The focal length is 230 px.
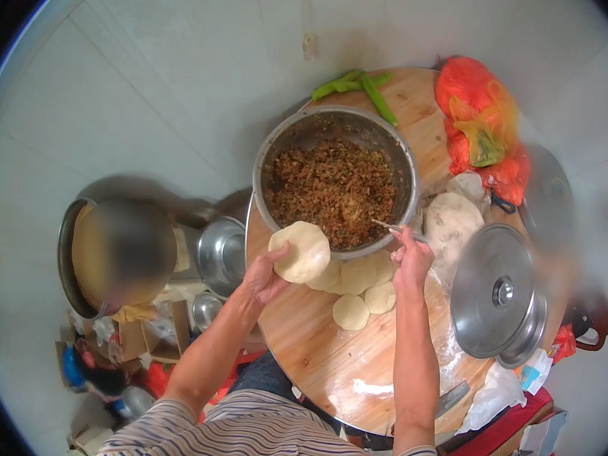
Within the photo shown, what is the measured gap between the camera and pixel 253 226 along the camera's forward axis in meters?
0.619

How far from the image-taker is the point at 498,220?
569 mm

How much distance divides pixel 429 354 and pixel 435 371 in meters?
0.038

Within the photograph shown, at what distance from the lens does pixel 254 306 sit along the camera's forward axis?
0.392m

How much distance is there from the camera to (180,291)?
3.923 ft

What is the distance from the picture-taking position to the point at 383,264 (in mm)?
555

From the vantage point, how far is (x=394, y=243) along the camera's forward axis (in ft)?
1.908

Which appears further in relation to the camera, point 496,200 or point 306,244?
point 496,200

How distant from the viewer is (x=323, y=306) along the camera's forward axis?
56.7 centimetres

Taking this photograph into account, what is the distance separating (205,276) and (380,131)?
3.021 feet

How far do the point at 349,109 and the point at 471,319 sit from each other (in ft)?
2.059

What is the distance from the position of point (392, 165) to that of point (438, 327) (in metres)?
0.466

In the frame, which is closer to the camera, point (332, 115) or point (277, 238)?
point (277, 238)

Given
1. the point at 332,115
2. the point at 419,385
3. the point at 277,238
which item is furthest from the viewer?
the point at 332,115

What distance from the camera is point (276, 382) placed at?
0.572 meters

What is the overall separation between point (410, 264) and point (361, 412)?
1.598 ft

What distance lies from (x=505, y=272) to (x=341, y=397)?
1.879 ft

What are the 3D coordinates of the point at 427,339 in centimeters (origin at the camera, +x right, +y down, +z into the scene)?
(21.6, 19.9, 33.9)

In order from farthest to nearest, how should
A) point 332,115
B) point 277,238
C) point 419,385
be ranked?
point 332,115 → point 277,238 → point 419,385

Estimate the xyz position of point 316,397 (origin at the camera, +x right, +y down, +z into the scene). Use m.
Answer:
(0.028, 0.475, 0.532)

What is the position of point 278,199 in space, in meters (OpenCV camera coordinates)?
(-0.064, -0.071, 0.572)

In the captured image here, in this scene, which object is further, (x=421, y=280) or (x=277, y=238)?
(x=277, y=238)

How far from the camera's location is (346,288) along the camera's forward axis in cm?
55.5
